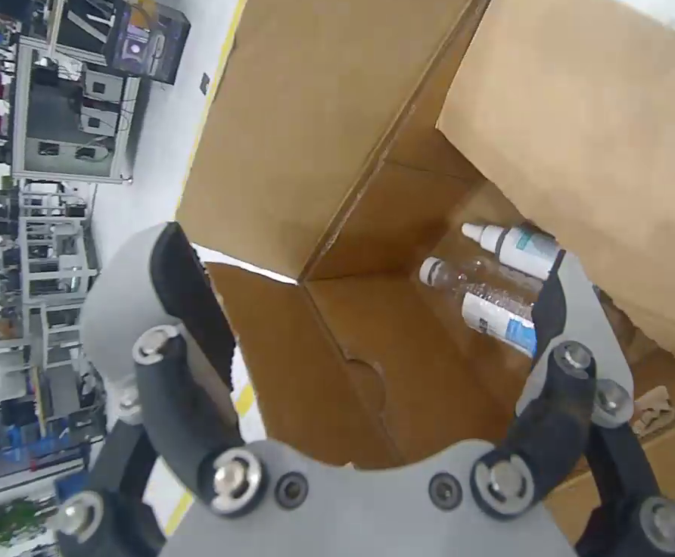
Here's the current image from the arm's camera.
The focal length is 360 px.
Could you tell me how far apart the surface at column 483, row 121 and the white bottle at column 520, row 246 really are in millimeters? Answer in a sentence.
My estimate is 129 millimeters.
I want to know how far the surface at column 177, row 455 is from the surface at column 637, row 127. In millimeters, please. Tell me briefly.
Close to 221 millimeters.
camera to the surface at column 177, row 455 distance pls
In millimeters, please. Answer in a sentence.
The camera is 73 millimeters from the surface at column 177, row 455.
Quick check: how far is the surface at column 69, row 270 from the surface at column 417, row 256 in millimeters? Tell me briefly.
roughly 4998 millimeters
